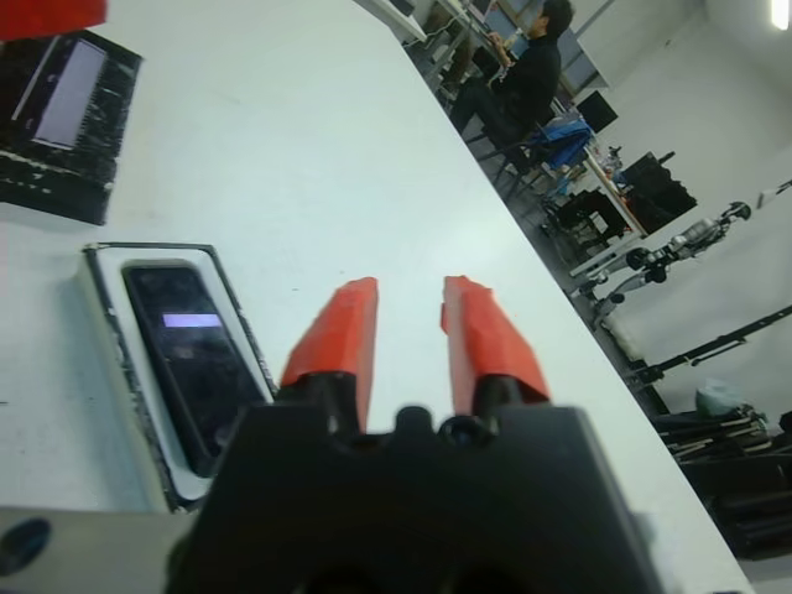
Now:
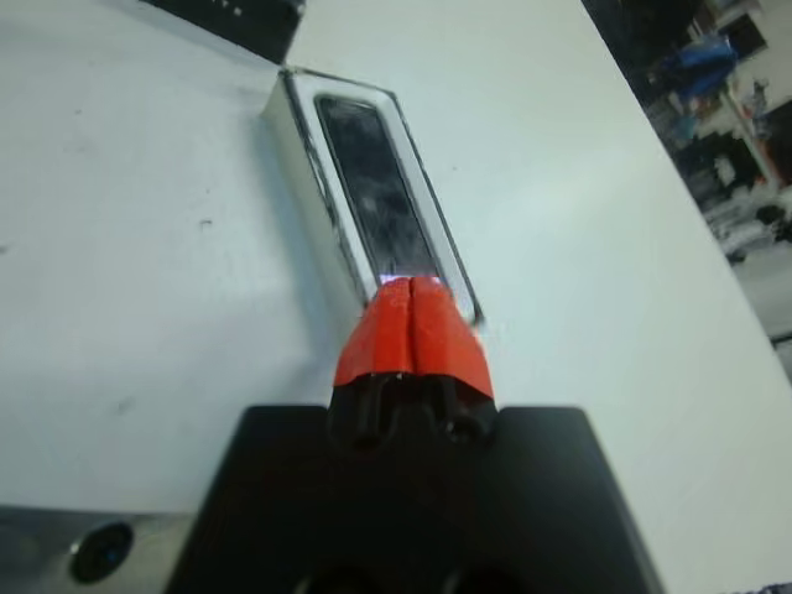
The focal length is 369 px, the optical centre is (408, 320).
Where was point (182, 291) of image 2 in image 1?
out of view
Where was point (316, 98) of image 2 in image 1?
[123, 267]
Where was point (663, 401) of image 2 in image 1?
hidden
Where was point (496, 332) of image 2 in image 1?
hidden
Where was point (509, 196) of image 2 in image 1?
hidden
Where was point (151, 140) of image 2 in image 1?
out of view
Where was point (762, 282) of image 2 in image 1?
[640, 317]
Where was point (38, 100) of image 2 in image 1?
out of view
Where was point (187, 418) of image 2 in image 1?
out of view
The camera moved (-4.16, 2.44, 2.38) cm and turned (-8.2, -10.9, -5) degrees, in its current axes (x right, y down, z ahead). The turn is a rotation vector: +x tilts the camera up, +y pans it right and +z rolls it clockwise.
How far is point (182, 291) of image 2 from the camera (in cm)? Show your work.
Match in image 1: out of view, so can't triangulate
Depth by eye ≈ 9.3 cm
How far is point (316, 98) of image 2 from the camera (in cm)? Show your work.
Match in image 1: (123, 267)
Lens distortion: small
Without the rotation = (123, 267) rotated by (8.2, 10.9, 5) degrees = (222, 201)
Disparity in y = 201 - 98 = 103 px
Pixels from centre = 201 - 320 = -119 px
Depth = (focal length × move down - pixels from centre × move ahead) / disparity = (369 × 2.44 - (-119) × 2.38) / 103 = (900.36 - (-283.22)) / 103 = 1183.58 / 103 = 11.5 cm
